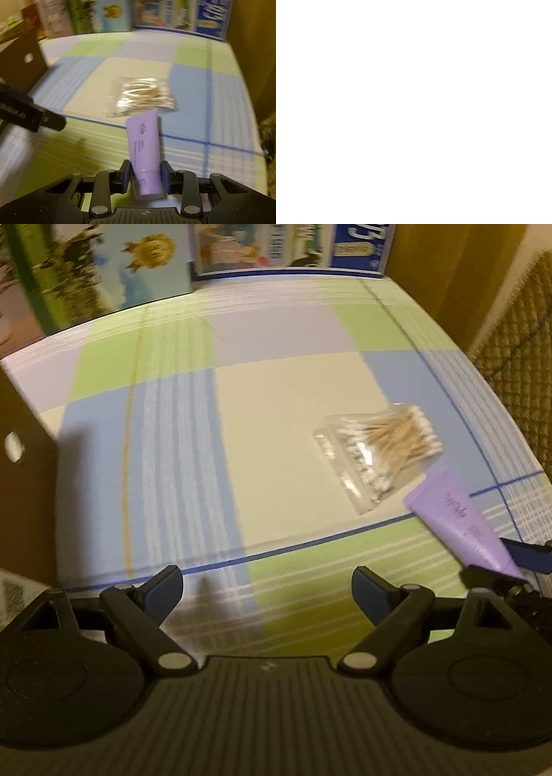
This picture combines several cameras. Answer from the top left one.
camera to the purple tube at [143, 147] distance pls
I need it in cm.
14.1 centimeters
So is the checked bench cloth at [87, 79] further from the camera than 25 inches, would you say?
No
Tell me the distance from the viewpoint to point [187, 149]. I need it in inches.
7.0 inches
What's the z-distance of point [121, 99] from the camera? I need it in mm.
243 millimeters
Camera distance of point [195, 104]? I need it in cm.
22.6 centimeters
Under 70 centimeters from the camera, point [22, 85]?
Yes
